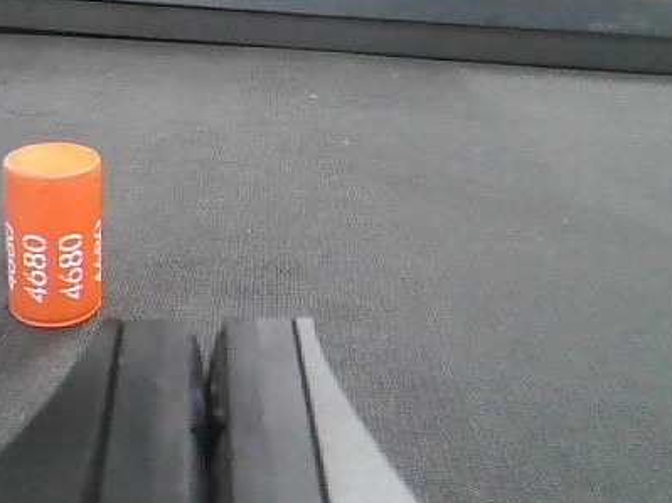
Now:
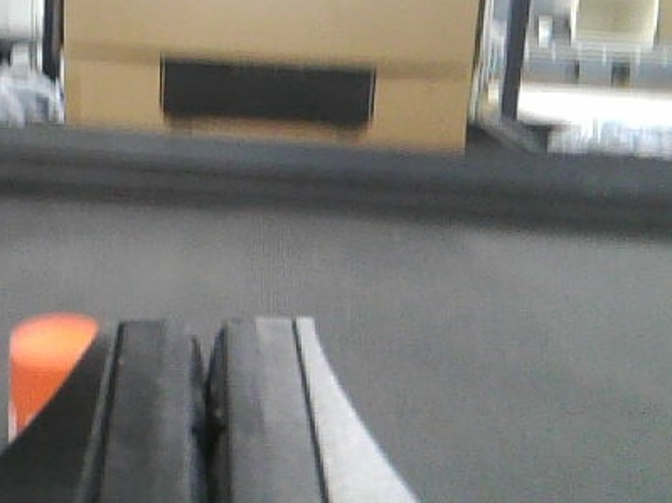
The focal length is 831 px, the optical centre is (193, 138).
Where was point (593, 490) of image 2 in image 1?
[584, 303]
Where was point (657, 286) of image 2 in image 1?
[657, 120]
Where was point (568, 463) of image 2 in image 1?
[560, 279]
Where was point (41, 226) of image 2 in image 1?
[35, 64]
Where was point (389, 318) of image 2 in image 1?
[387, 150]
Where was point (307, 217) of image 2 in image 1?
[306, 57]
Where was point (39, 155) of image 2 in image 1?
out of view
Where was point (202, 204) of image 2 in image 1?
[200, 44]
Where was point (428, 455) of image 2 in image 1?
[422, 271]
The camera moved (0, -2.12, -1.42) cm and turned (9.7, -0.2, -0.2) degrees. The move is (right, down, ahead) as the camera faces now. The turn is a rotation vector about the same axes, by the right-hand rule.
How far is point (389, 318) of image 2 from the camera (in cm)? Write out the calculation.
Same point in image 1: (387, 150)
Lens distortion: small
Without the rotation = (387, 150) rotated by (-9.7, 0.2, 0.2) degrees = (393, 293)
Shift in y = 293 − 318 = -25 px
Pixels from centre = 293 − 138 = 155 px
Depth = (focal length × move down − pixels from centre × move ahead) ÷ shift = (831 × (-2.12) − 155 × (-1.42)) ÷ (-25) = (-1761.72 − (-220.1)) ÷ (-25) = -1541.62 ÷ (-25) = 61.7 cm
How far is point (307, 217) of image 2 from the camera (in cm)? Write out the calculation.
Same point in image 1: (306, 57)
Lens distortion: small
Without the rotation = (306, 57) rotated by (-9.7, 0.2, 0.2) degrees = (309, 198)
Shift in y = 198 − 217 = -19 px
Pixels from centre = 198 − 138 = 60 px
Depth = (focal length × move down − pixels from centre × move ahead) ÷ shift = (831 × (-2.12) − 60 × (-1.42)) ÷ (-19) = (-1761.72 − (-85.2)) ÷ (-19) = -1676.52 ÷ (-19) = 88.2 cm
